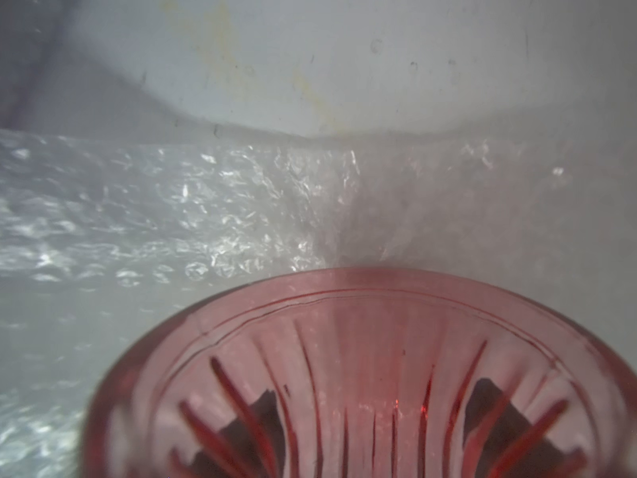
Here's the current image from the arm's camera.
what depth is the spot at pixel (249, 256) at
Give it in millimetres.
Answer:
110 mm
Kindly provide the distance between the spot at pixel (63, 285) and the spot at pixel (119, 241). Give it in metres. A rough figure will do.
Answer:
0.03 m
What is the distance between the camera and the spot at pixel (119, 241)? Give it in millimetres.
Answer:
118 mm
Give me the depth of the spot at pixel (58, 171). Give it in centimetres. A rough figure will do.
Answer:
12 cm
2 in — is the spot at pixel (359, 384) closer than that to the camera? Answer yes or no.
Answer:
No
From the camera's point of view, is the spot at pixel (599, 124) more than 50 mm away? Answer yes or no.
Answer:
Yes
